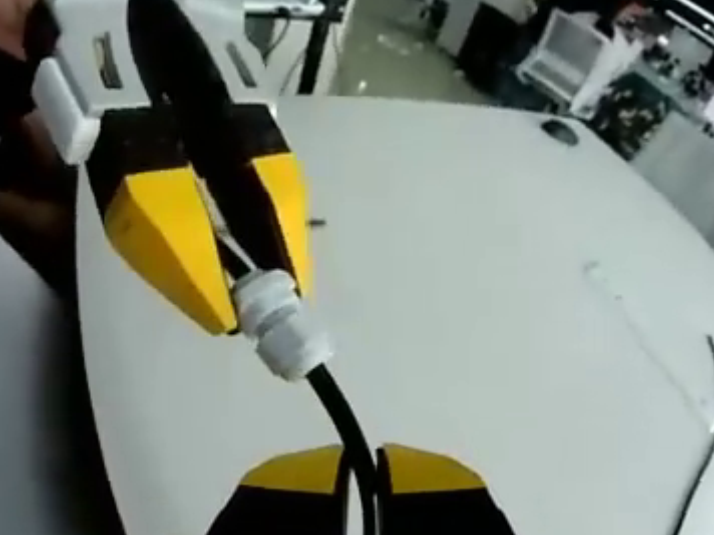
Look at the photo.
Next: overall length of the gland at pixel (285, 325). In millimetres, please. Approximately 32 millimetres
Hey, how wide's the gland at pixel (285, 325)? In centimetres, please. Approximately 1.7 centimetres
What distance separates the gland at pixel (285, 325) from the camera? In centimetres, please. Approximately 11.1 centimetres
